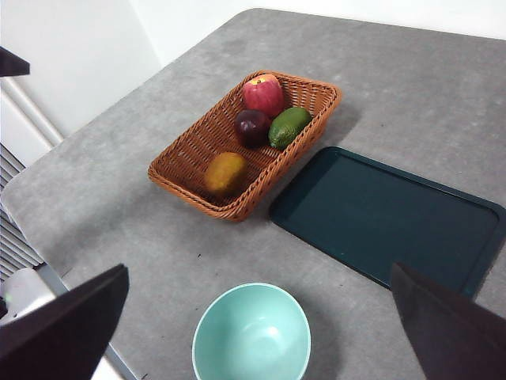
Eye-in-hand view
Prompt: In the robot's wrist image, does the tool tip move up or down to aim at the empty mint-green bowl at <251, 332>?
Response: down

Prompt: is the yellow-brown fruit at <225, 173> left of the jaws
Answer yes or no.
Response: yes

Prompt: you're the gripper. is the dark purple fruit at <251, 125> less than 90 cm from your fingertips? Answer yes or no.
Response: yes

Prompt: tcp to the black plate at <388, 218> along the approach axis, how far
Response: about 30.9 cm

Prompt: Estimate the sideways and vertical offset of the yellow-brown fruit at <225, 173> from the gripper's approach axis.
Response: 4.8 cm to the left, 9.2 cm down

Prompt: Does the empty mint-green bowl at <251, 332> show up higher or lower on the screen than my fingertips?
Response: lower

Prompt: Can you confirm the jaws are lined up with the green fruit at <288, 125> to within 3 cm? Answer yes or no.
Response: no

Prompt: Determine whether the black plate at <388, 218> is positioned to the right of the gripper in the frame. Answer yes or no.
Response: yes

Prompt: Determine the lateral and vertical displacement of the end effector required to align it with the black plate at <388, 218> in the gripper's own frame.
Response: 16.5 cm to the right, 12.8 cm down

